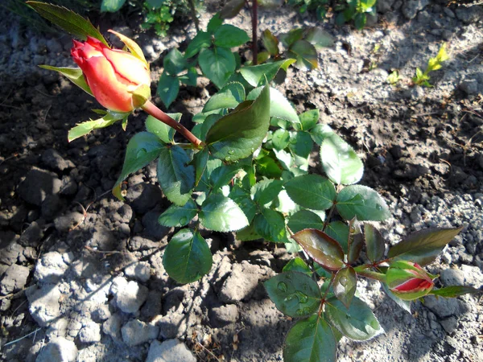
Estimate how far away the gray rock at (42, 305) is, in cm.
47.3
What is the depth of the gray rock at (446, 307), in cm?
45.5
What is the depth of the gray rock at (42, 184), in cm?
53.1
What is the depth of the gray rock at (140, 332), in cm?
44.8
